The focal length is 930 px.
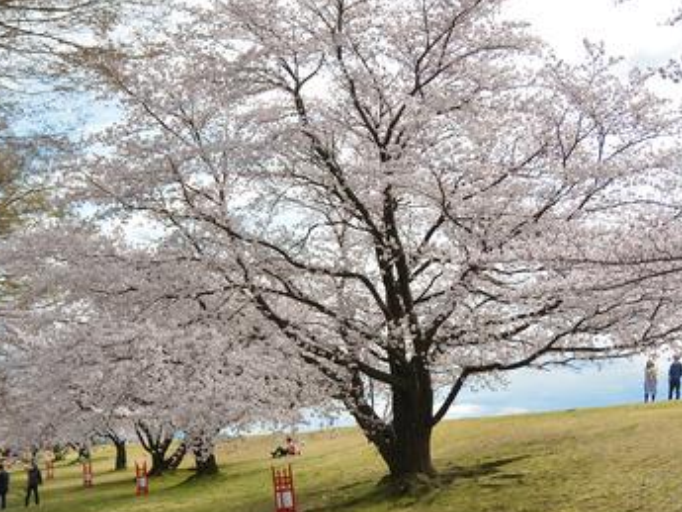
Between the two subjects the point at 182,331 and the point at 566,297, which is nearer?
the point at 566,297

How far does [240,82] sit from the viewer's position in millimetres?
17075

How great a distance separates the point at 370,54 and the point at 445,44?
1358 mm

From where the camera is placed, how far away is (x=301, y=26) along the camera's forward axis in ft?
54.6

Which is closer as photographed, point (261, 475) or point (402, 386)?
point (402, 386)

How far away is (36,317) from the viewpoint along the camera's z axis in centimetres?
2401

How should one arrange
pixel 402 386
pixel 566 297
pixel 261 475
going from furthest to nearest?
pixel 261 475, pixel 402 386, pixel 566 297

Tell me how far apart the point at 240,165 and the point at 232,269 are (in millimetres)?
1844

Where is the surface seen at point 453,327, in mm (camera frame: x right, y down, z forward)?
(2024, 1276, 16462)

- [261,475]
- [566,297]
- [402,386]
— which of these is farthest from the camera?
[261,475]

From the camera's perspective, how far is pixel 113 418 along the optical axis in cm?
3255

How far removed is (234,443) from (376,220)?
2723cm

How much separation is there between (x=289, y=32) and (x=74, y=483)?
97.1 ft

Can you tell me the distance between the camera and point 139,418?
31651 millimetres

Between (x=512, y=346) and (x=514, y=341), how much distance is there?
10.4 inches

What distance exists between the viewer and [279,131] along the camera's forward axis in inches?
637

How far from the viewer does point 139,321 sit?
17744 millimetres

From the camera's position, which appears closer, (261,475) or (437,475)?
(437,475)

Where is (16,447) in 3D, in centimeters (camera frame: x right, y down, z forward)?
(-1392, 829, 4091)

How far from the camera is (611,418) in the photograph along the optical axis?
71.6 feet

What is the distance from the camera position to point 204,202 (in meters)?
17.2

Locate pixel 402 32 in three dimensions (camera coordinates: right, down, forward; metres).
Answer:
(1.09, -3.94, 16.46)

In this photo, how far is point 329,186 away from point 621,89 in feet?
17.6
